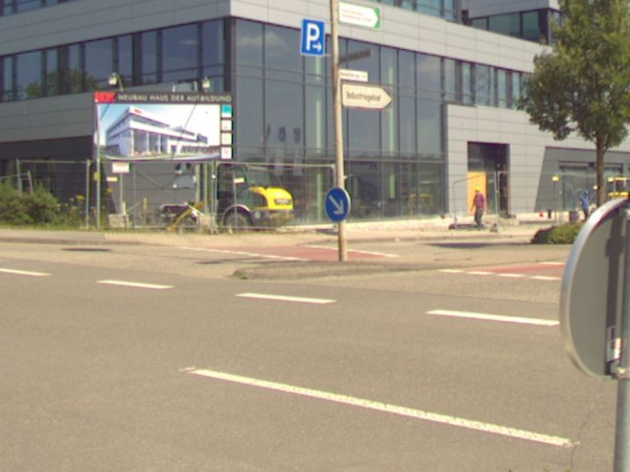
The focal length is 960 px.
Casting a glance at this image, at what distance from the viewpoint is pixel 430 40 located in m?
48.7

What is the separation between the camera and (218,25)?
38.9 meters

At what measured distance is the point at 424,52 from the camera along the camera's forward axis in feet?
159

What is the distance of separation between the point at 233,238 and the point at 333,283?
43.5 ft

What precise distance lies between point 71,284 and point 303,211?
28091 mm

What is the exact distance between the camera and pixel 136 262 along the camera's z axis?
19318 mm

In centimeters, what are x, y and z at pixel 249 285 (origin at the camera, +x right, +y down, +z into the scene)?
(-92, 68, 1411)

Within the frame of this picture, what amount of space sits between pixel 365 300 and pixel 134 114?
18.1 m

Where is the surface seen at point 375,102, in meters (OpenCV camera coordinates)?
(1.10, -2.32, 16.99)

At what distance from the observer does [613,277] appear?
13.9 meters

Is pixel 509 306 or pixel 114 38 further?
pixel 114 38

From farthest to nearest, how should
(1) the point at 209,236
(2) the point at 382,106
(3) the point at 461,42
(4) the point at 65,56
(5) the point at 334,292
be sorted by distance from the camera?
(3) the point at 461,42 → (4) the point at 65,56 → (1) the point at 209,236 → (2) the point at 382,106 → (5) the point at 334,292

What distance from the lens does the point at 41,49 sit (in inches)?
1856

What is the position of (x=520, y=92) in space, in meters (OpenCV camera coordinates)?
(4.97, -3.33, 22.58)

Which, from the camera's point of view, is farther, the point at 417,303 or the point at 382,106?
the point at 382,106

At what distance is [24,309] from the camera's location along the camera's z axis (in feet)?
37.4

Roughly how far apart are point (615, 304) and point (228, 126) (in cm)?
1917

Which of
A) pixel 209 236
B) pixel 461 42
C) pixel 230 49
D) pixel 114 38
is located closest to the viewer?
pixel 209 236

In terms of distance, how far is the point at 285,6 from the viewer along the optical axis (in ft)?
134

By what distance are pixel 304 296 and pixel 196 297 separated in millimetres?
1381

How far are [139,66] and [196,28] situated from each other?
4149 mm

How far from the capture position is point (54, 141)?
46.3 metres

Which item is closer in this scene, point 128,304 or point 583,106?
point 128,304
